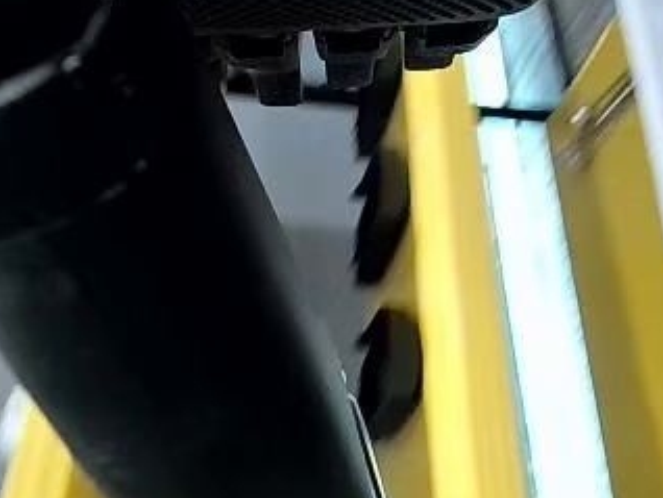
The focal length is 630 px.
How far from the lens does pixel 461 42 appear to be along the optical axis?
116 mm

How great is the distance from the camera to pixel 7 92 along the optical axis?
0.048 metres

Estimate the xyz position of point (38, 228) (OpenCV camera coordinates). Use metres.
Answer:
(-0.026, -0.002, 0.054)

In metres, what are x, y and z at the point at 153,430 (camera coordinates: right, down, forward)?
(-0.021, 0.021, 0.071)

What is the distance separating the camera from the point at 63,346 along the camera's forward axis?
0.063m

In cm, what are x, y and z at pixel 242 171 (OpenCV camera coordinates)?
(-1.0, -0.8, 6.8)

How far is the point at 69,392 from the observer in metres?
0.067

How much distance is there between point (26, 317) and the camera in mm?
60

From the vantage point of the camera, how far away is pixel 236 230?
6.6 cm

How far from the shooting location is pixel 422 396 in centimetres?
70.8

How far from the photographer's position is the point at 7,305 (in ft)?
0.195

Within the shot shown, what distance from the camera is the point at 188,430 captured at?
7.2 centimetres
